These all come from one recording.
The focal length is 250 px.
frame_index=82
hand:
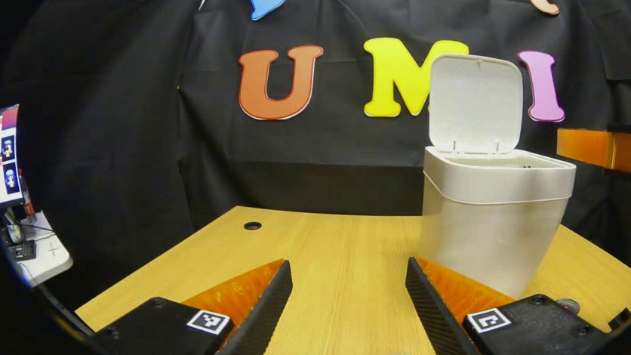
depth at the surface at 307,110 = 69.4 cm
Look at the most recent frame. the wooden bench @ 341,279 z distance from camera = 40.2 cm
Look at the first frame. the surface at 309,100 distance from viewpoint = 68.8 cm
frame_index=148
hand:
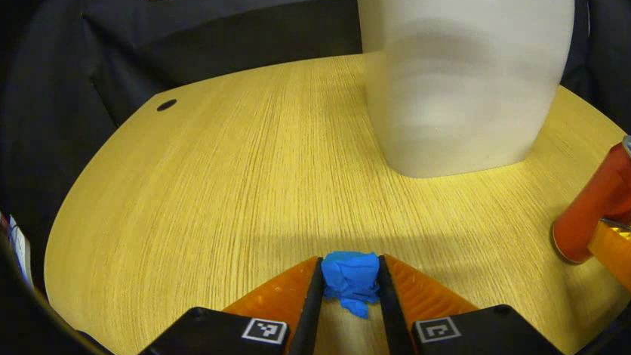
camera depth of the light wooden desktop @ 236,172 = 26.5 cm
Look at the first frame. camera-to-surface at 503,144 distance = 31.7 cm
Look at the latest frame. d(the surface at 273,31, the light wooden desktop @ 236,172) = 43.1 cm
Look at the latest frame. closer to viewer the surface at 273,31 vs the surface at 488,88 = the surface at 488,88
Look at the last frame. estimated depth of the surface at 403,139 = 18.2 cm
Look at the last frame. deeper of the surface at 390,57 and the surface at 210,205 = the surface at 210,205
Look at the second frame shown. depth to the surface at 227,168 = 27.4 cm
